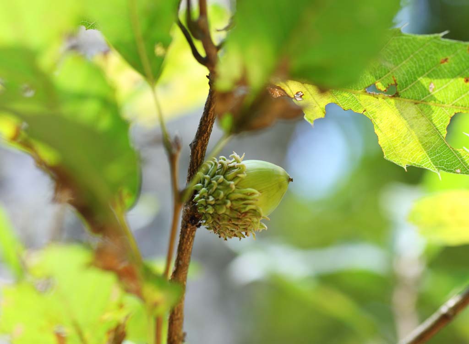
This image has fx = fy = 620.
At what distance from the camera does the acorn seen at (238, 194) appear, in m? 0.191 m
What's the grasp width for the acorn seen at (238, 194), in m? 0.026 m
